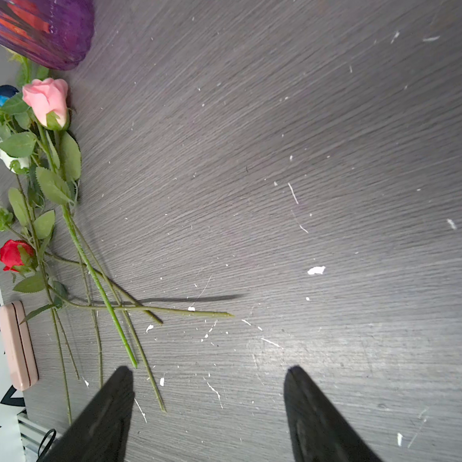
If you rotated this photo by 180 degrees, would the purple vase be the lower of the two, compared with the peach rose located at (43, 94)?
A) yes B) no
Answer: A
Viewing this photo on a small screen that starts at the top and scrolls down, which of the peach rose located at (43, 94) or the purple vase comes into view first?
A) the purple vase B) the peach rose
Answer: A
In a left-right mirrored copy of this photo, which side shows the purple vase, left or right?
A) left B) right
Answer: B
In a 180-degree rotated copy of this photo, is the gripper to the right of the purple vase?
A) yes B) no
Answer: B
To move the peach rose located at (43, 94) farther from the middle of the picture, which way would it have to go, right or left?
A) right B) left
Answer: B
